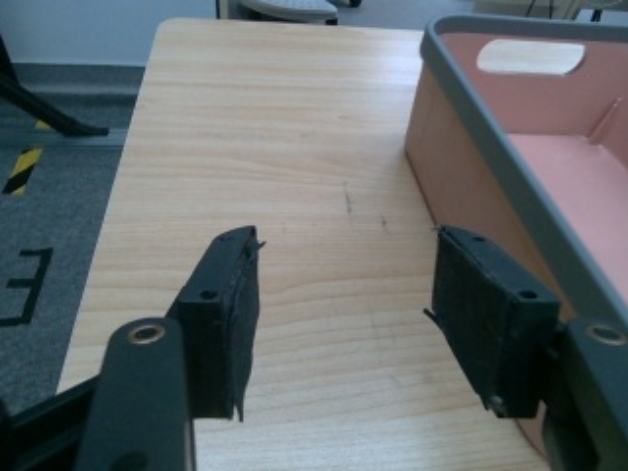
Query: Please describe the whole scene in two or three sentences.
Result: Two black gripper jaws are held apart over a pale wood-grain table with a few small dark marks on its surface. A pink container with a grey rim and a handle opening stands on the right side of the table. To the left, a grey floor is visible with black tape markings and a strip of yellow-and-black striped tape.
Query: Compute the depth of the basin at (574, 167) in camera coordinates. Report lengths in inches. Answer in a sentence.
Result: It's roughly 13.0 in from the lens.
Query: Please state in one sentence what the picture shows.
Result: The picture shows an open black gripper above a light wooden tabletop, with a pink container at the right.
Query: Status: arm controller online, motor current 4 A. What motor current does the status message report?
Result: 4 A.
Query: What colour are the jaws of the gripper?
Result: Black.
